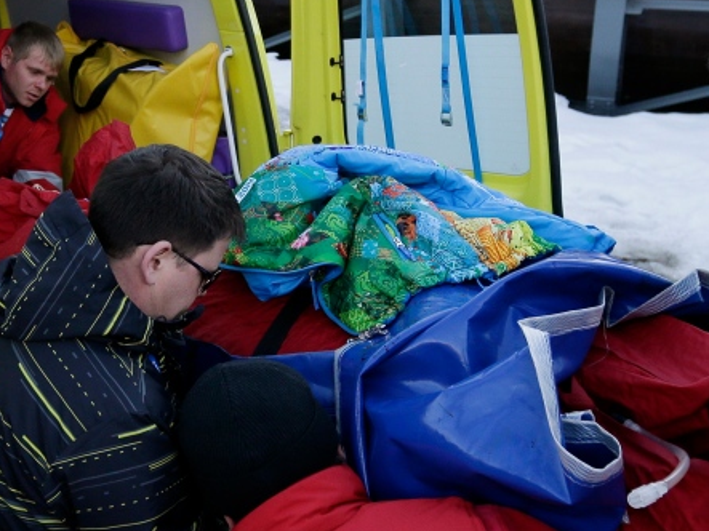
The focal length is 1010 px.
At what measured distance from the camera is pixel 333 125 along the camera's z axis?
416cm

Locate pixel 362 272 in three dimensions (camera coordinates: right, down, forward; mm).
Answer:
(18, 14, 2081)

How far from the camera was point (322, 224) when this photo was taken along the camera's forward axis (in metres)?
2.16

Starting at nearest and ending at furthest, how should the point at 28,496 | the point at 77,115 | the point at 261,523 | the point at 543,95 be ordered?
the point at 261,523 < the point at 28,496 < the point at 543,95 < the point at 77,115

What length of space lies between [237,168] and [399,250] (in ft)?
6.90

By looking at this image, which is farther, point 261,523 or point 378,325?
point 378,325

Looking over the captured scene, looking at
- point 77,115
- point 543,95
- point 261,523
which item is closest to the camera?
point 261,523

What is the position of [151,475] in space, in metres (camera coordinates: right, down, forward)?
(-0.34, 0.36, 1.75)

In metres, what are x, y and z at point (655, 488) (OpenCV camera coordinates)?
(0.42, 0.31, 1.42)

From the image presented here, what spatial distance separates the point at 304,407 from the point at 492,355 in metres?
0.33

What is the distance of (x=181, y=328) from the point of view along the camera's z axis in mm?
2088

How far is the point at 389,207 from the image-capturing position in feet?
7.23

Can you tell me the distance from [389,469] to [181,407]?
0.36 metres

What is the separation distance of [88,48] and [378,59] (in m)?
1.32

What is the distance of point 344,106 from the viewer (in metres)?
4.17

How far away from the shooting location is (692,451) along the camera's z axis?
5.63 feet

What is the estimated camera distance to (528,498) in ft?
4.82

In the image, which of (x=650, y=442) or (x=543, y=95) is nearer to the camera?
(x=650, y=442)

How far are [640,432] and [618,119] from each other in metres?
6.61

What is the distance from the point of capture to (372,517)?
1451 mm

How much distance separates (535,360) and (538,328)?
0.13 meters

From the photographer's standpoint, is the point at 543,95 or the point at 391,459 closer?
the point at 391,459

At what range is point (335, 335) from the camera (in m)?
2.08
